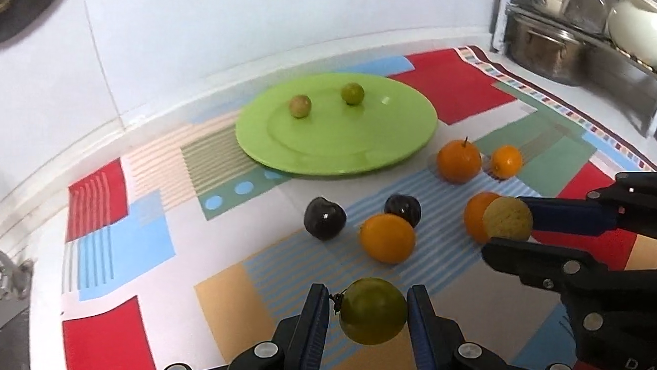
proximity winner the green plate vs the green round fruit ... The green round fruit
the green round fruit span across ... 2.8 centimeters
